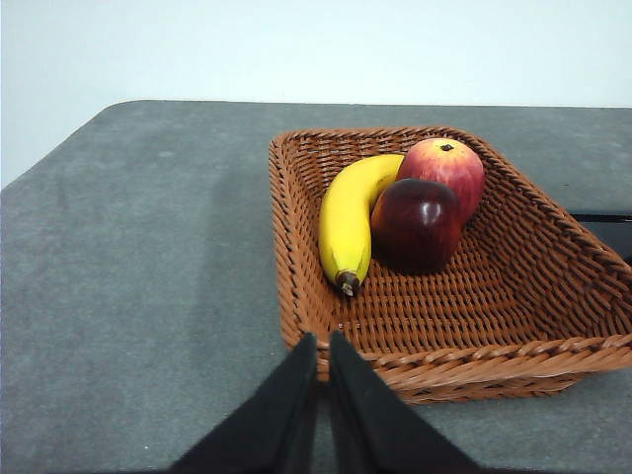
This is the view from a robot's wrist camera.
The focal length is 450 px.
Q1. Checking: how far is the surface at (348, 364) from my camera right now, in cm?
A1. around 10.1 centimetres

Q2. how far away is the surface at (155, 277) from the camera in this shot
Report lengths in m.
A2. around 0.335 metres

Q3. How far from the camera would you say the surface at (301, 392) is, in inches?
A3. around 3.6 inches

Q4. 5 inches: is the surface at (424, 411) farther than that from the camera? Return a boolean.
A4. true

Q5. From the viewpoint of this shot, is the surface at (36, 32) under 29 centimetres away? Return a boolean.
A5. false

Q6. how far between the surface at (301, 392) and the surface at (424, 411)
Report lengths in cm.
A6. around 17.6 centimetres

